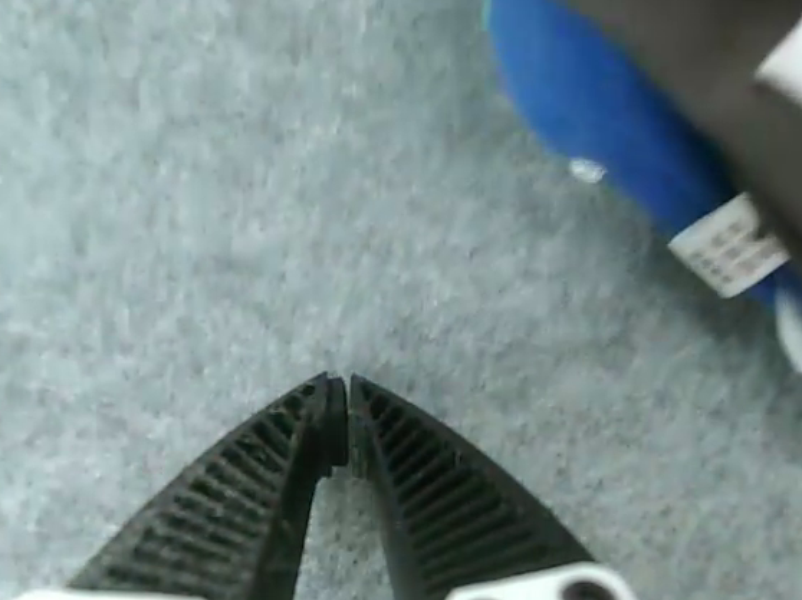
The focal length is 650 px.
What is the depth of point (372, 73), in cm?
12.5
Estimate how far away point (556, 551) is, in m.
0.086
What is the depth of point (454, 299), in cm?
12.7
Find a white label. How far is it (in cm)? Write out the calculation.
Pixel: (726, 247)
Edge pixels: (696, 273), (760, 229)
Span in pixels = √((760 − 696)² + (273 − 229)²) = 78 px
Actual span ≈ 1.2 cm
Distance = focal length × actual span / span in pixels = 650 × 1.2 / 78 = 10.0 cm
